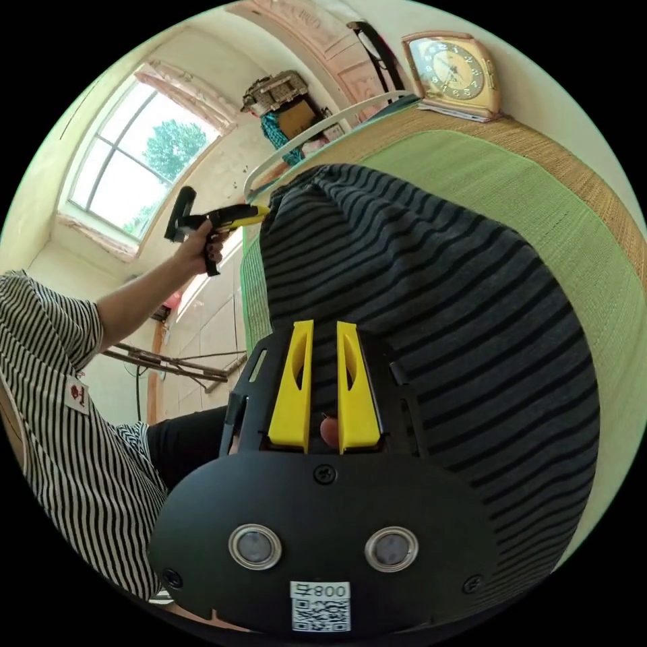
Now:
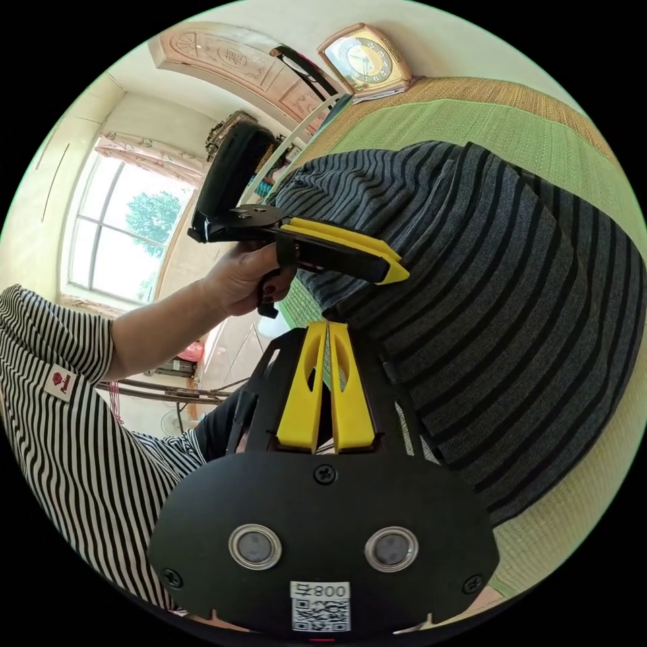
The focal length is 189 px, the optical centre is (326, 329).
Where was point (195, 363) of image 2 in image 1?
[169, 309]
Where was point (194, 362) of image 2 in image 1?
[168, 308]
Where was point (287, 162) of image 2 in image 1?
[324, 138]
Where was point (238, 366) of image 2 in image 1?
[209, 330]
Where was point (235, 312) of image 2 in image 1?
moved
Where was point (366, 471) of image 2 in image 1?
on the gripper
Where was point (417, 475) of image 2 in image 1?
on the gripper
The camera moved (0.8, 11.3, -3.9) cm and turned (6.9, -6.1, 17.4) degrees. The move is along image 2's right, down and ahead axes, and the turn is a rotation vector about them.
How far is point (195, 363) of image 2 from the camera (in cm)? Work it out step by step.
Match in image 1: (169, 309)
Lens distortion: too large to triangulate
Estimated depth ≈ 229.6 cm
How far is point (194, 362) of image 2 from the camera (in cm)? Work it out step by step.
Match in image 1: (168, 308)
Lens distortion: too large to triangulate
Estimated depth ≈ 227.9 cm
